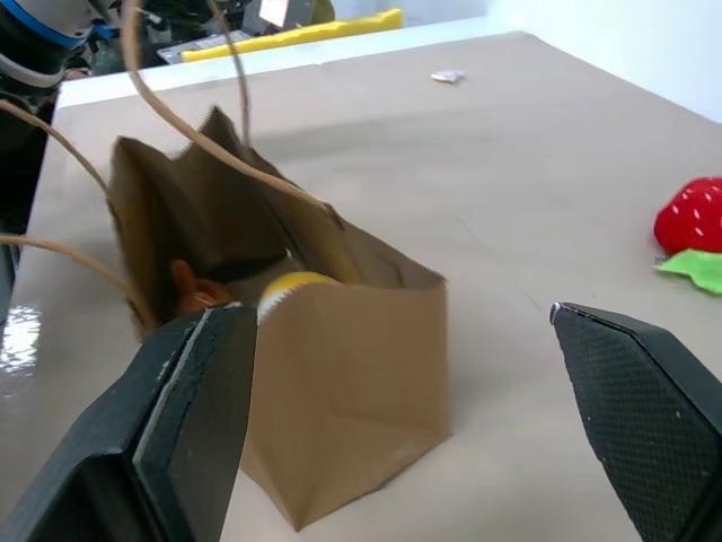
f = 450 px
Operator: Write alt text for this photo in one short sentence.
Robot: A robot gripper reaches toward an open brown paper bag with items inside, with a red and green object off to the right.
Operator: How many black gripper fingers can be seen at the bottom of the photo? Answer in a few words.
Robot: Two gripper fingers
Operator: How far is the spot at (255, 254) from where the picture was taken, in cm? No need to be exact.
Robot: 34 centimetres.
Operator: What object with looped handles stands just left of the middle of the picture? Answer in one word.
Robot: Bag
